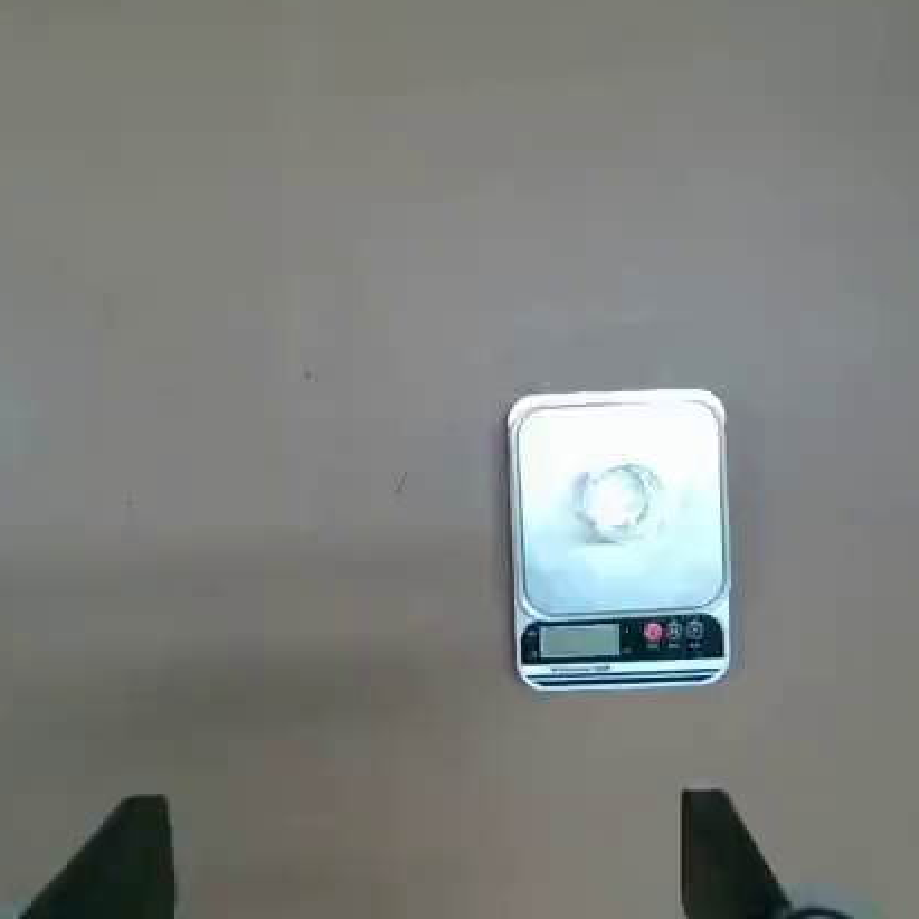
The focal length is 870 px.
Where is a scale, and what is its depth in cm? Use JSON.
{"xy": [616, 472], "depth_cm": 57.1}
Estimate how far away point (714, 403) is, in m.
0.576
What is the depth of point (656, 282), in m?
0.599
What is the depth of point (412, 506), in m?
0.609
